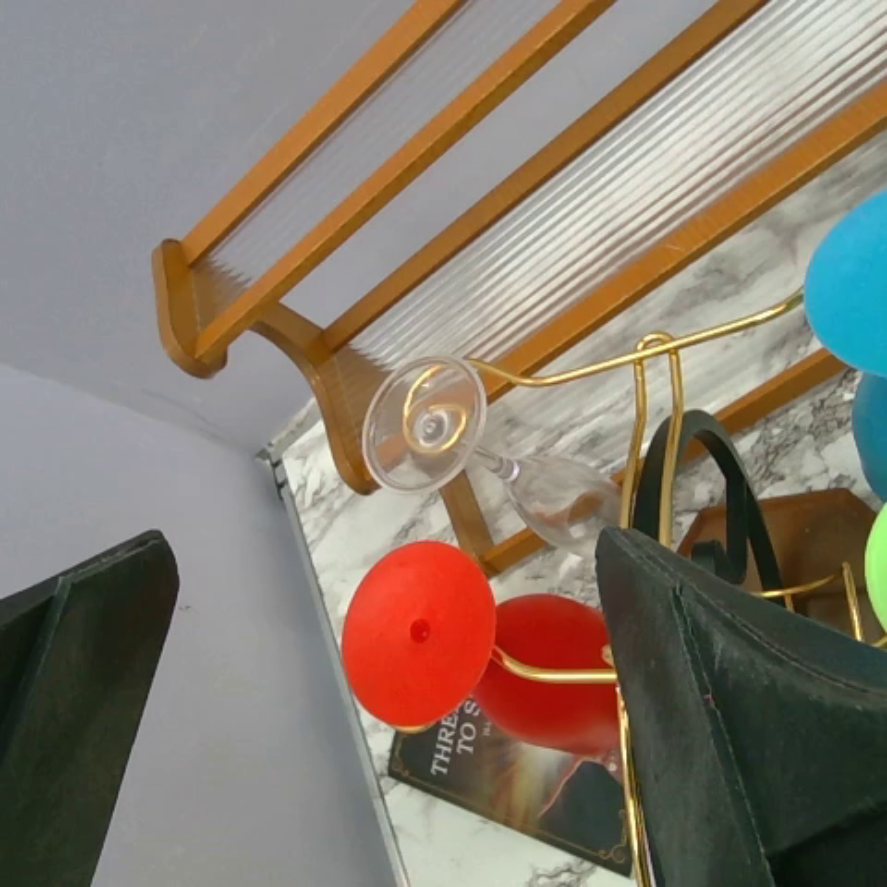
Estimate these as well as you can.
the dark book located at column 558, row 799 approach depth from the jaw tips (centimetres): 5.4
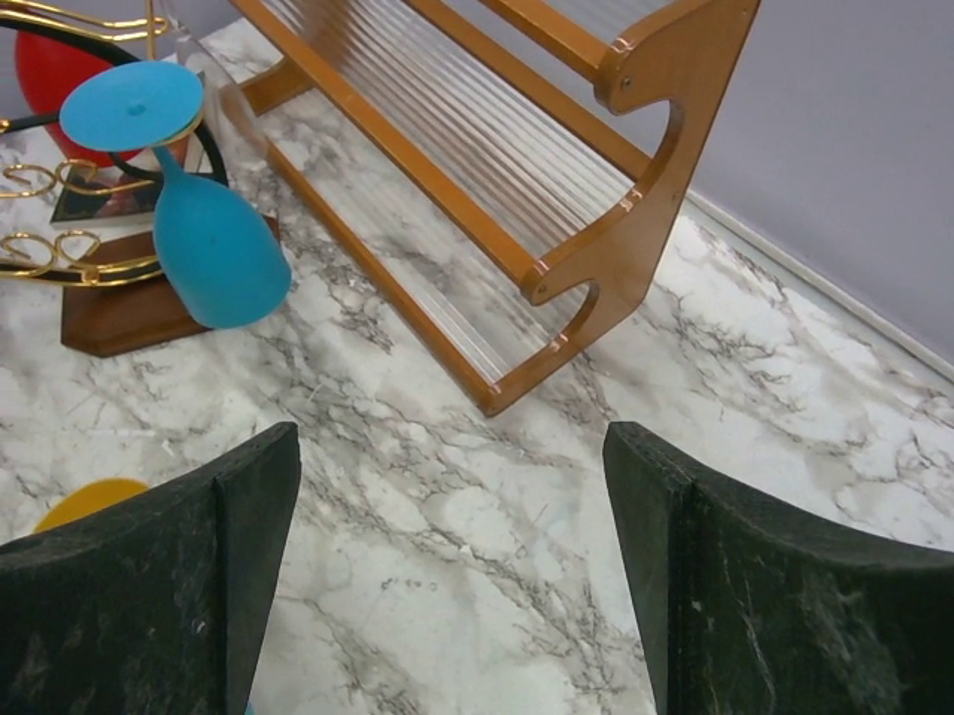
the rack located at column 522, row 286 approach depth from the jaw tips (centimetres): 20.0
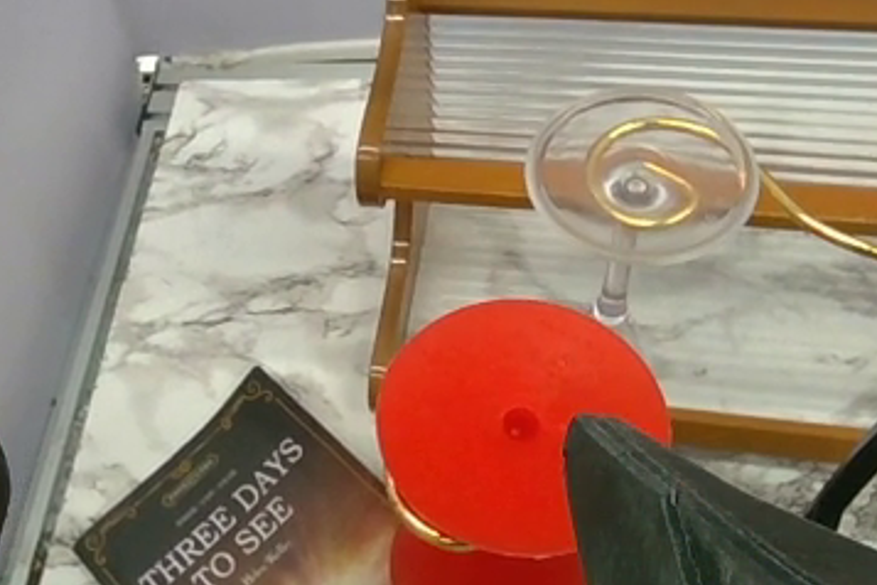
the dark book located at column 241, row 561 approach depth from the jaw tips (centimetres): 14.6
